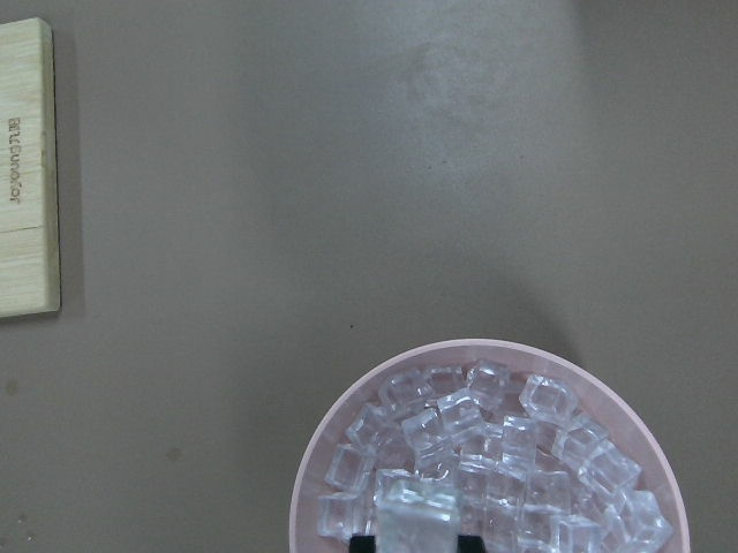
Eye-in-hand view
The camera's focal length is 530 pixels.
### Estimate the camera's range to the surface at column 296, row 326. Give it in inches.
15.5 inches

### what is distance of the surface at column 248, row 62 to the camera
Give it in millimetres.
422 millimetres

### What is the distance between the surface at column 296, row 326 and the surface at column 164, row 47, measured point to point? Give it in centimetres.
25.4 centimetres

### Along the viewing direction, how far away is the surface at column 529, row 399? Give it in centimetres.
31.2 centimetres

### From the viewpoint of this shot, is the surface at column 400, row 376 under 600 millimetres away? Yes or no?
yes

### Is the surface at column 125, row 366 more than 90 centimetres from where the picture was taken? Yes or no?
no

